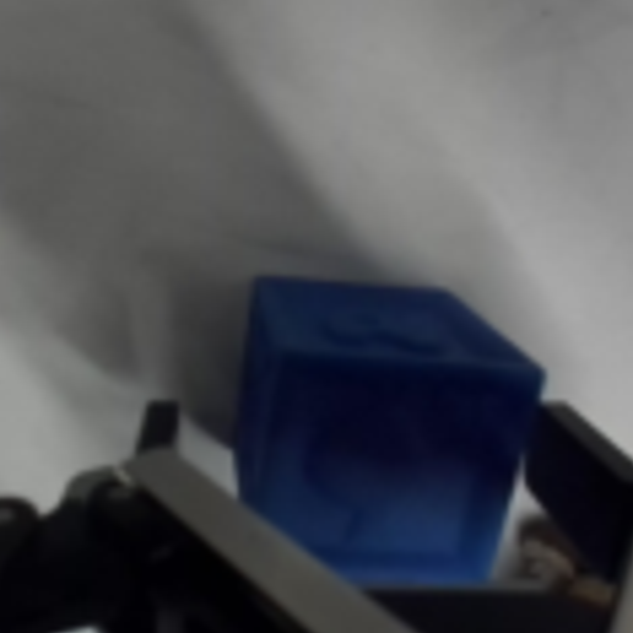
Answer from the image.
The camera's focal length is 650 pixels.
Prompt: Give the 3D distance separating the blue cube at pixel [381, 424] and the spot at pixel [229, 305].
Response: 2.3 inches

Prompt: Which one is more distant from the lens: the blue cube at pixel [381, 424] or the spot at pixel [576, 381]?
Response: the spot at pixel [576, 381]

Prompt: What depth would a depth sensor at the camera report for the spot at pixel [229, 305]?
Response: 7.0 inches

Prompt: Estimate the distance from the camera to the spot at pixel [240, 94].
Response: 6.4 inches

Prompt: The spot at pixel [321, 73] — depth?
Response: 6.4 inches

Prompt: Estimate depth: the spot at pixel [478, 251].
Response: 7.3 inches

